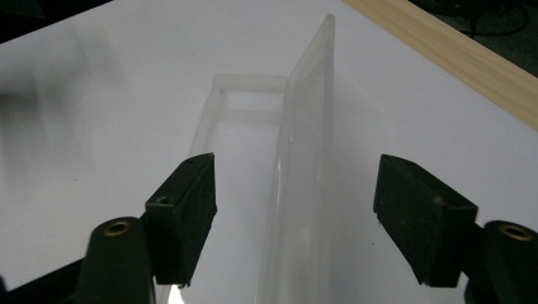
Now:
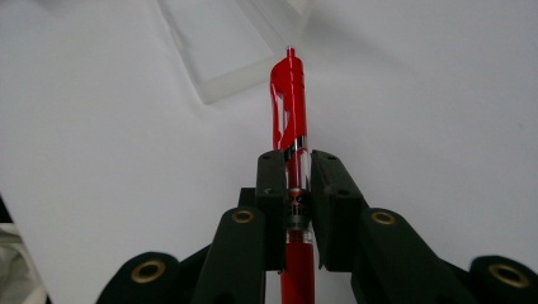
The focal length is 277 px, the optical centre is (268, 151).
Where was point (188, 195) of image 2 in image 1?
out of view
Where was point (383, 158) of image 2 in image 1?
out of view
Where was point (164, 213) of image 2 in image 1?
out of view
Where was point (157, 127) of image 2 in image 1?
out of view
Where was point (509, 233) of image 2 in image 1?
out of view
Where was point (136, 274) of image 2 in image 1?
on the gripper
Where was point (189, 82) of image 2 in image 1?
out of view
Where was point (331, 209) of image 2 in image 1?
on the gripper
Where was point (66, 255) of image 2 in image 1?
out of view
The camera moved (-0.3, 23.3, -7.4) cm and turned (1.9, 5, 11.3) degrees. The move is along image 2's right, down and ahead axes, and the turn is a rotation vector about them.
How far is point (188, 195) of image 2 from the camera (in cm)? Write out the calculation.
In image 1: out of view, so can't triangulate
Depth: about 16.4 cm
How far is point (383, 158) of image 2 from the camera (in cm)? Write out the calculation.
In image 1: out of view, so can't triangulate
Depth: about 16.4 cm
